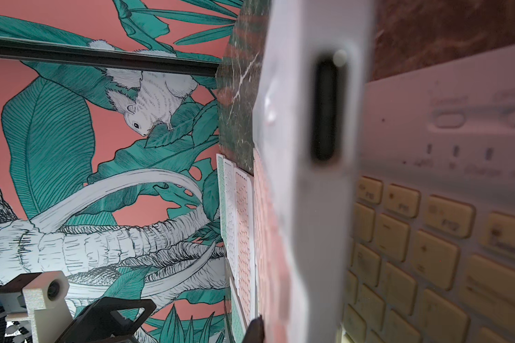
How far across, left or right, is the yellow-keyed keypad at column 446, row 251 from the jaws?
right by 5.4 cm
